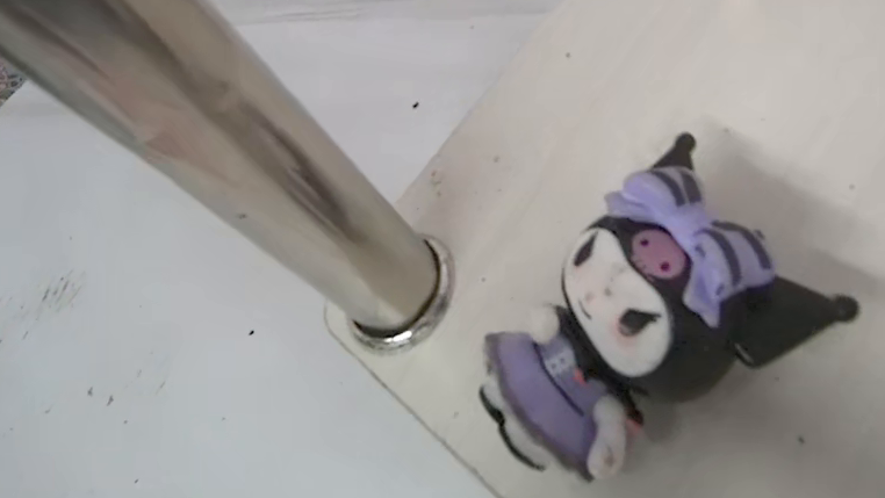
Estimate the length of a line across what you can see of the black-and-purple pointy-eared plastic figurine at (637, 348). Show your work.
Actual size ≈ 6.0 cm
Edges: (523, 461), (755, 233)
Size in pixels = √((755 − 523)² + (461 − 233)²) = 325 px
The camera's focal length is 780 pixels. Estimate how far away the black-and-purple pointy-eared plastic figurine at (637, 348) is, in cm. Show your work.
Depth = focal length × actual size ÷ size in pixels = 780 × 6.0 ÷ 325 = 14.4 cm
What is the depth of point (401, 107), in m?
0.339
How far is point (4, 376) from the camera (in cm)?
34.1
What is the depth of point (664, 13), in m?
0.221
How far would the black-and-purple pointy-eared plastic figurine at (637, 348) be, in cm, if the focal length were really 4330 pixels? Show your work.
Depth = focal length × actual size ÷ size in pixels = 4330 × 6.0 ÷ 325 = 79.9 cm
